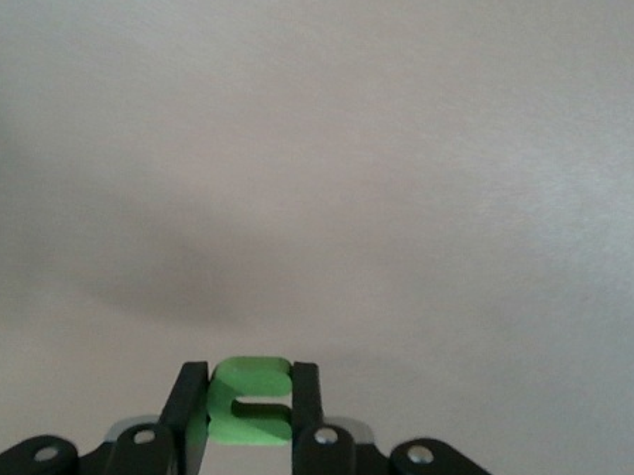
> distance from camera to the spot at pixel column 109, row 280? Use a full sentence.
The estimated depth of the spot at pixel column 109, row 280 from the camera is 21.0 cm.
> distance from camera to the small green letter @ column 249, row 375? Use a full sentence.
The estimated depth of the small green letter @ column 249, row 375 from the camera is 15.1 cm.
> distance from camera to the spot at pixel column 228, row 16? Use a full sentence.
The estimated depth of the spot at pixel column 228, row 16 from the camera is 18.7 cm.
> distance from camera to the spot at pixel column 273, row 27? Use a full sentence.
The estimated depth of the spot at pixel column 273, row 27 from the camera is 18.8 cm.
